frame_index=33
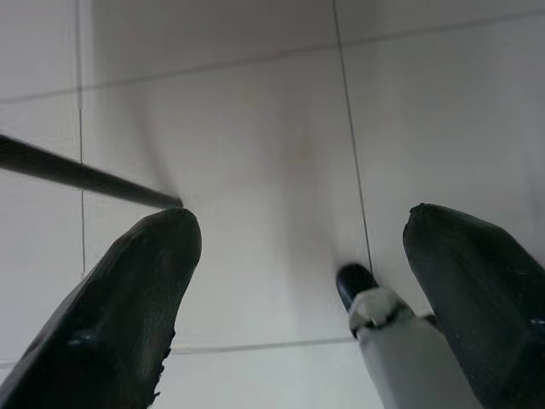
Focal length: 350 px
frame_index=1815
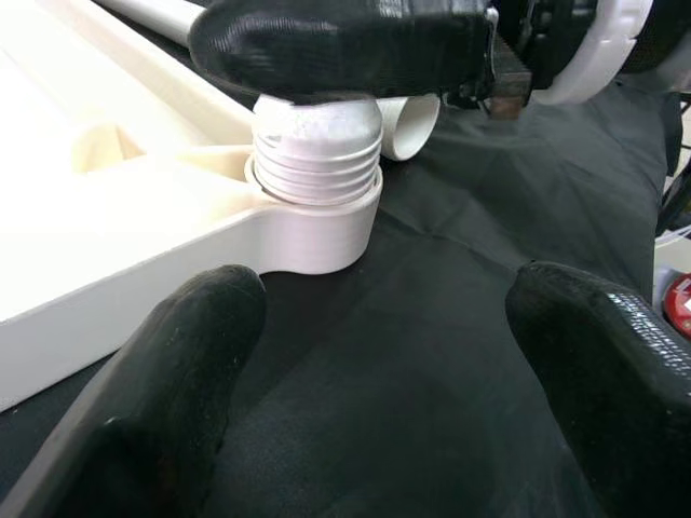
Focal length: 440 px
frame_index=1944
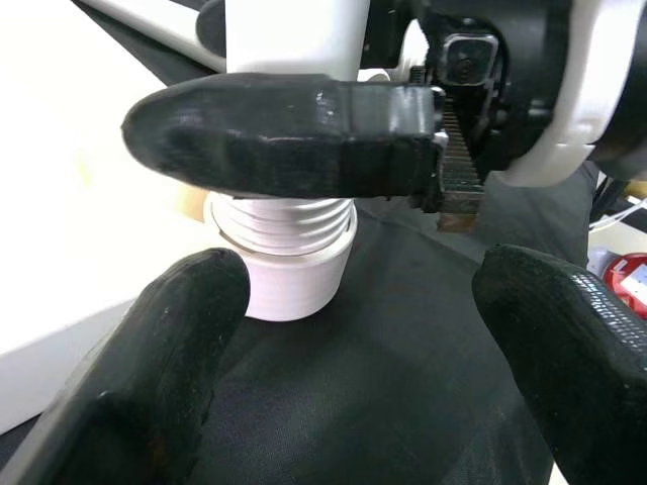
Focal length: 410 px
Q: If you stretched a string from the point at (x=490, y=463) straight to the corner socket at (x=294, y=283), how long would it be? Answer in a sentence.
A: It's about 0.103 m.
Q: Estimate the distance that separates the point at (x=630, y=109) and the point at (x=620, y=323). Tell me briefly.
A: ~0.061 m
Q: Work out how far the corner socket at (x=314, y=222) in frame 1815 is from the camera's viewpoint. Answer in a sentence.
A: The camera is 0.158 m from the corner socket at (x=314, y=222) in frame 1815.
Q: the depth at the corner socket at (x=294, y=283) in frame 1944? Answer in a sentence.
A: The corner socket at (x=294, y=283) in frame 1944 sits about 0.152 m away.
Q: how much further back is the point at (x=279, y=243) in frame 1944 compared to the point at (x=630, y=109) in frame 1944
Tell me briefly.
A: About 0.045 m.
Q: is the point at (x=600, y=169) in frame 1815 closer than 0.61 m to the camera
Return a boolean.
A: true
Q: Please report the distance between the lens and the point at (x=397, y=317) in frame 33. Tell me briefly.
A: 0.315 m from the camera.
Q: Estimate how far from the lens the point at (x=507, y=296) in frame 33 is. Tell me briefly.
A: Maybe 0.061 m.
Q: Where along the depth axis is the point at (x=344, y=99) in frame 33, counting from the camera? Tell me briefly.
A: Depth: 0.667 m.
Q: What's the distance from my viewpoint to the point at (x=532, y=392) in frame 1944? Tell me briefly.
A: Maybe 0.075 m.
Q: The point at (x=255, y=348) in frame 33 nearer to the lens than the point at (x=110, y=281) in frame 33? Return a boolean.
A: false
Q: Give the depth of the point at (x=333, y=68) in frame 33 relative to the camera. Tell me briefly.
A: 0.688 m from the camera.
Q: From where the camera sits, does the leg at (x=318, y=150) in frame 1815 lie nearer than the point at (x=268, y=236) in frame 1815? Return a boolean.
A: true
